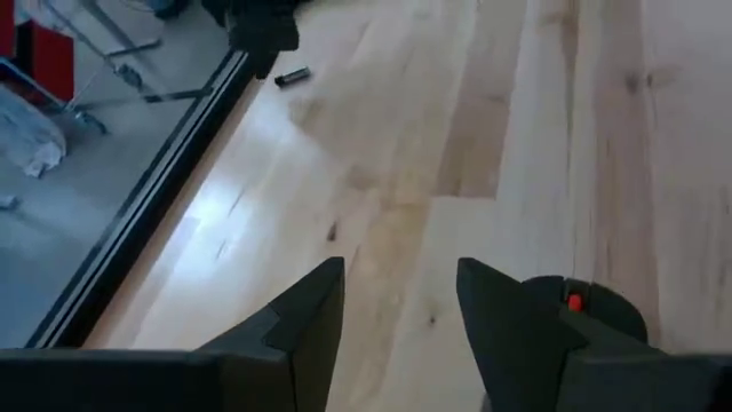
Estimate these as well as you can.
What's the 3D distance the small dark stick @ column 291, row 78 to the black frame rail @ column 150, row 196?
197 millimetres
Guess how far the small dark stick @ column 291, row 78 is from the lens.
425 millimetres
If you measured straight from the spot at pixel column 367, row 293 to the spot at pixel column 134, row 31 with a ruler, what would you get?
3477 millimetres
